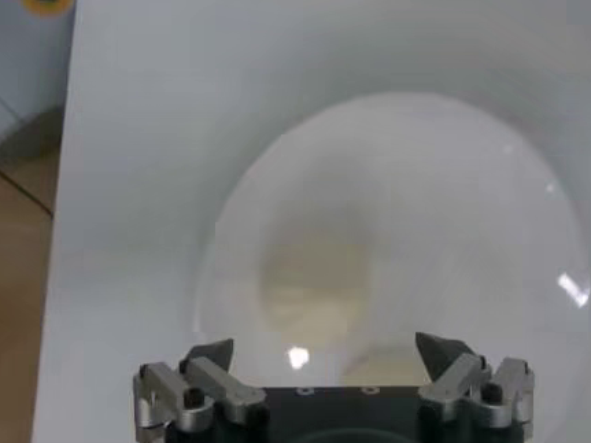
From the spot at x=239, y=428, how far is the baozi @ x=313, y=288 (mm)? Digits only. 196
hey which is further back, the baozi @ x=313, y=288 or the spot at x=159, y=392 baozi @ x=313, y=288
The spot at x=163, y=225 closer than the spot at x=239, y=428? No
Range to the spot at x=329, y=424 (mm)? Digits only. 141
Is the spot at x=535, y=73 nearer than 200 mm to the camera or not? No
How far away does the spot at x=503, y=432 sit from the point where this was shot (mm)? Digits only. 140
